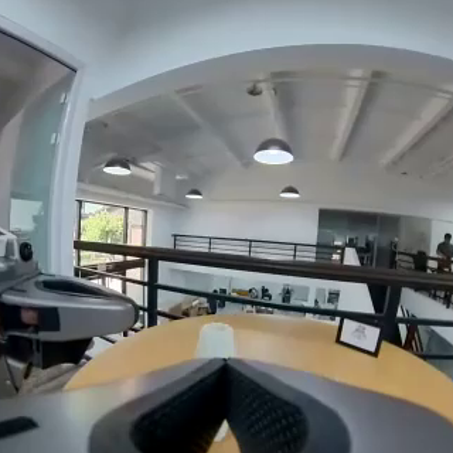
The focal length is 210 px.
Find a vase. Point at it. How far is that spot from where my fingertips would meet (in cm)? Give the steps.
Where the fingertips would meet: at (210, 357), depth ≈ 10.7 cm
Vase: at (215, 339), depth ≈ 26.2 cm
Ahead = object depth − fingertip depth = 26.2 − 10.7 = 15.5 cm
Right of the fingertips ≈ -0.3 cm
Down from the fingertips ≈ 5.2 cm
Distance = √(ahead² + right² + down²) = √(15.5² + (-0.3)² + 5.2²) = 16.4 cm
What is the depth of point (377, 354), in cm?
49.1
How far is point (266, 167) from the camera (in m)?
5.035
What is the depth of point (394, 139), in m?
3.135
